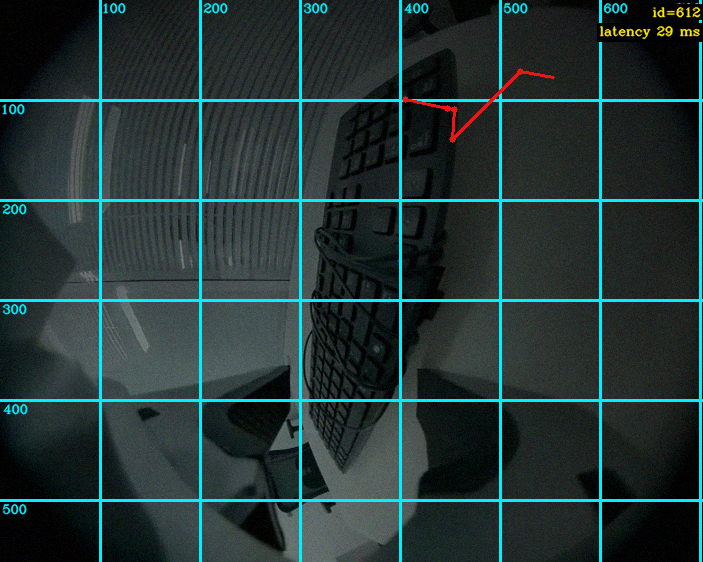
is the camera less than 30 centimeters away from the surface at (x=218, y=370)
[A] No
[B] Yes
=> A
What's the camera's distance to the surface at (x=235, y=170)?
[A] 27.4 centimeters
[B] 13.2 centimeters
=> A
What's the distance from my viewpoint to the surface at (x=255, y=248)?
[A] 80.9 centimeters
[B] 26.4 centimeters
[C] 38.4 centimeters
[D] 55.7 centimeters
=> C
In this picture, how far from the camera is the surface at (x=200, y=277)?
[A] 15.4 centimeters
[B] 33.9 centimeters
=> B
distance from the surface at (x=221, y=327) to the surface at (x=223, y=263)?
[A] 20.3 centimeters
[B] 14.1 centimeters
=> A
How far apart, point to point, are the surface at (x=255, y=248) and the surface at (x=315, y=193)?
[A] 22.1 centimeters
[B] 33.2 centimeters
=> A
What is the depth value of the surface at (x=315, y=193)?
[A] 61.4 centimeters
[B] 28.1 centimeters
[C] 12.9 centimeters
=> B
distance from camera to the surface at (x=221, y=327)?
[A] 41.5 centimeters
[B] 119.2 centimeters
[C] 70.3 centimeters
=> A
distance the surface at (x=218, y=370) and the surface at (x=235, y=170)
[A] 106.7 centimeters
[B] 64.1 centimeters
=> B
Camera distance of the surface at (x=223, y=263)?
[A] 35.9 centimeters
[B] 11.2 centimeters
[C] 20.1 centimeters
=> A
